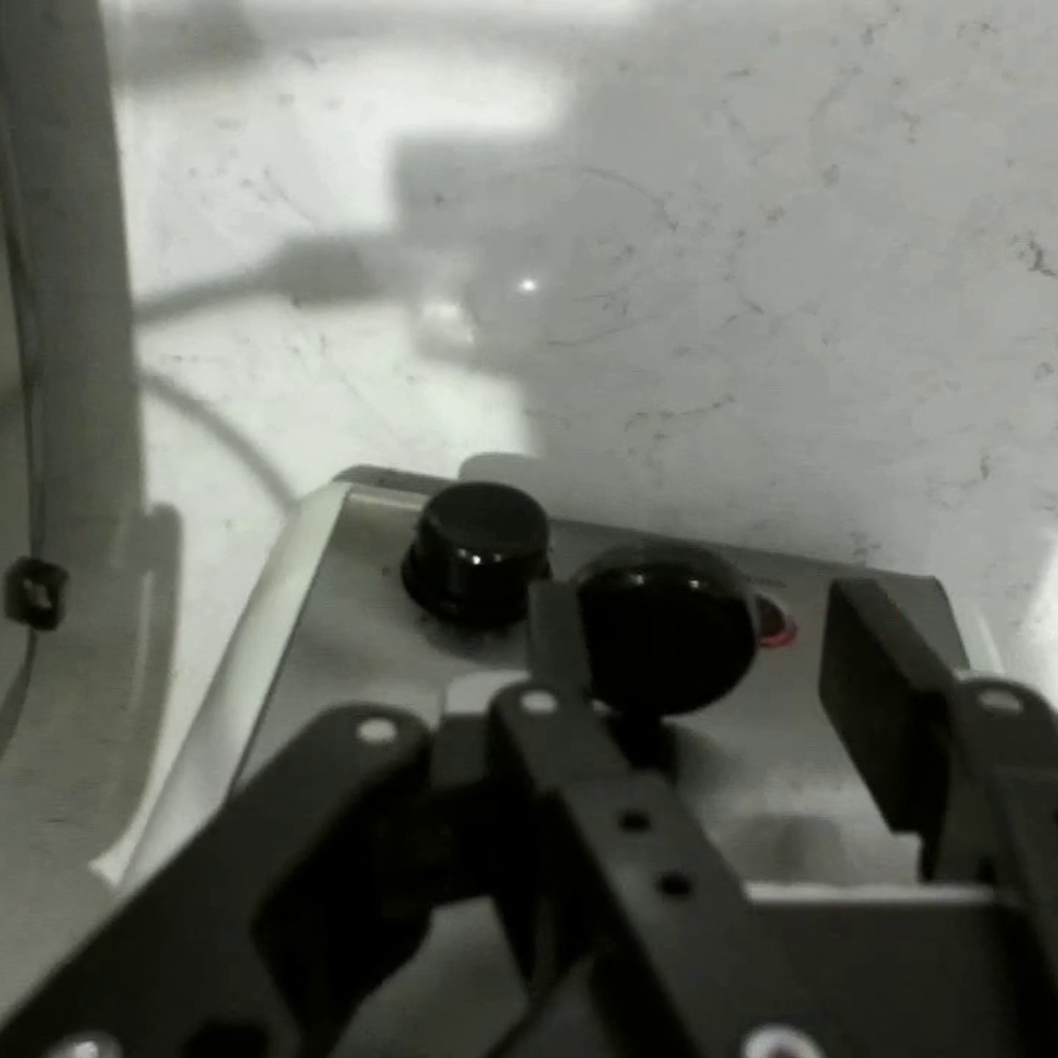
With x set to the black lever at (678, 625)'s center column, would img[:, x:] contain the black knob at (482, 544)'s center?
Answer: no
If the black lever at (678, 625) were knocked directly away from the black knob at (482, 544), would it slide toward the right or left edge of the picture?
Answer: right
